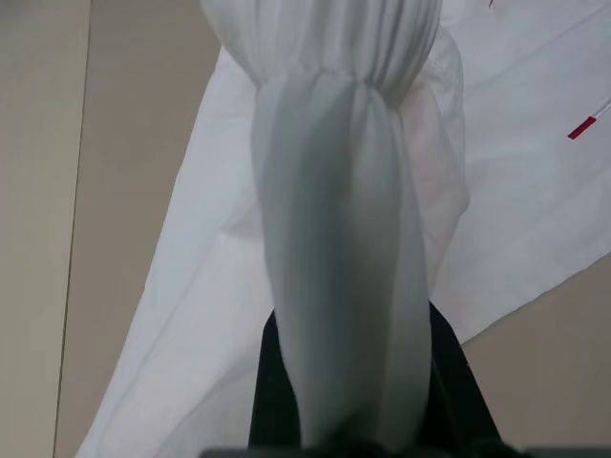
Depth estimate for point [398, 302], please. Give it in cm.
It's roughly 6.8 cm from the lens.
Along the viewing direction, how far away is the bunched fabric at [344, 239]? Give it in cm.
It's about 6.5 cm away.
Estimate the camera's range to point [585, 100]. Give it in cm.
It's about 17.2 cm away.
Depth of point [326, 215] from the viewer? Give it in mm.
65 mm from the camera.
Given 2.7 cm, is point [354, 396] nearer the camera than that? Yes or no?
No.
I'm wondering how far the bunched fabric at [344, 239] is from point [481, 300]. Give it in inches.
Somewhere around 4.6 in.
